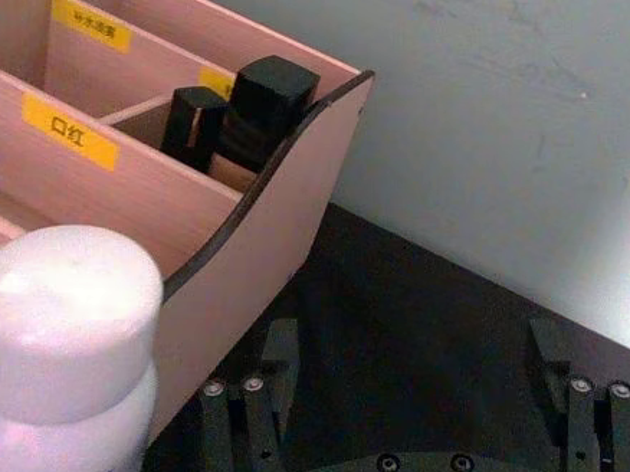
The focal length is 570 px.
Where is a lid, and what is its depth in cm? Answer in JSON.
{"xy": [65, 301], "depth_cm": 10.9}
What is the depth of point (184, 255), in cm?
24.5
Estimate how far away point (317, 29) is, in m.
0.417
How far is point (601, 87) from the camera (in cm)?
37.5
